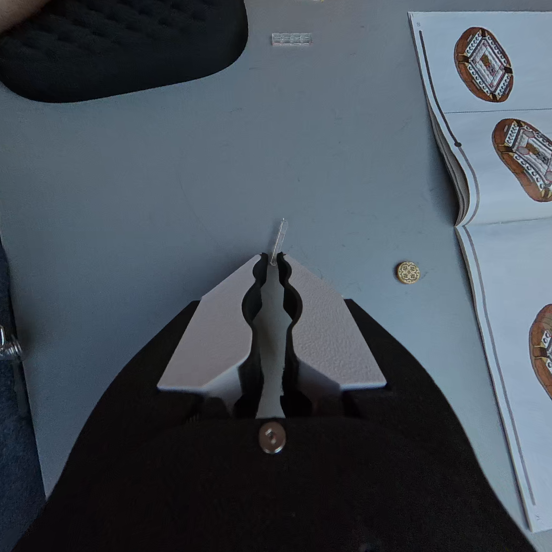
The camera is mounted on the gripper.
Say which is more distant from the camera: the surface at 519,101 or the small round gold printed tile at 408,272. Answer: The surface at 519,101.
How far does the camera sit from the grey table at 149,179? (in centimeters) Answer: 16.2cm.
Depth estimate for the surface at 460,276, please. (in centimeters) Answer: 16.6cm.
What's the distance from my viewpoint to the surface at 330,108? (in centimeters) Answer: 18.0cm.
